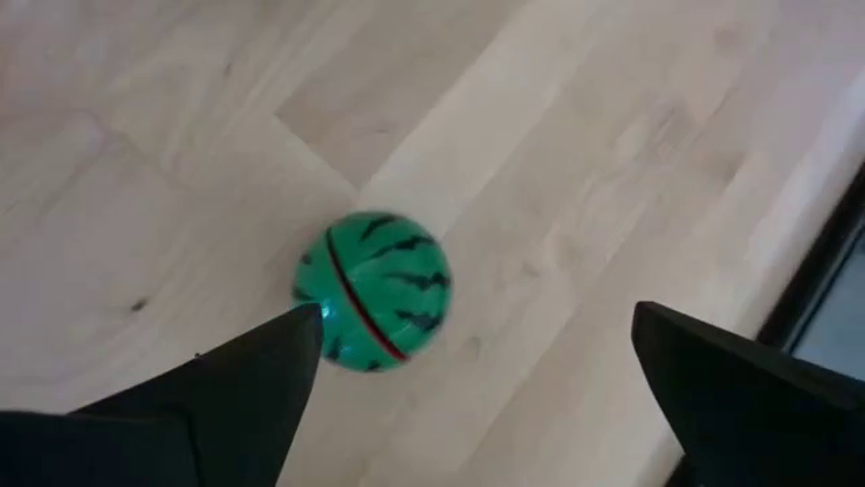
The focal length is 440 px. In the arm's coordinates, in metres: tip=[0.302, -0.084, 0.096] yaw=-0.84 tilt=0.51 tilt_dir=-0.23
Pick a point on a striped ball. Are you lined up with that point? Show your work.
Striped ball: at (373, 272)
Going straight down, the gripper lands at: (405, 289)
Gap right in the image ≈ -0.012 m
Gap up in the image ≈ 0.006 m
Image right, in the arm's axes = (cos(yaw), sin(yaw)) = (cos(-0.84), sin(-0.84)) = (0.667, -0.745)
Image up, in the arm's axes = (-sin(yaw), cos(yaw)) = (0.745, 0.667)
Move = gap right · image right + gap up · image up = -0.012 · (0.667, -0.745) + 0.006 · (0.745, 0.667) = (-0.004, 0.013) m
Goal = tip + move = (0.302, -0.084) + (-0.004, 0.013) = (0.298, -0.071) m
Length of the move = √((-0.004)² + 0.013²) = 0.014 m
Lined up (within 0.02 m)? 0.014 < 0.02, so yes
